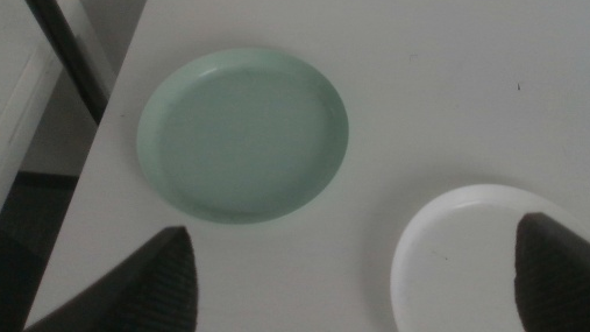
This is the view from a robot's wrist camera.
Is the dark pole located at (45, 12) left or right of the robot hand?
left
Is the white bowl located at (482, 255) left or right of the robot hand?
right
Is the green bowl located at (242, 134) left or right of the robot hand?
left
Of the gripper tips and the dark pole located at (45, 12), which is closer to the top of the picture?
The dark pole located at (45, 12)
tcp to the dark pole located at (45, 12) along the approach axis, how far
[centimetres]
30.6
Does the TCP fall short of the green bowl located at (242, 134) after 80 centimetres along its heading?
Nope
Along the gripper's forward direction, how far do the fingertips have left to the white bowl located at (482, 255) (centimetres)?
26.6
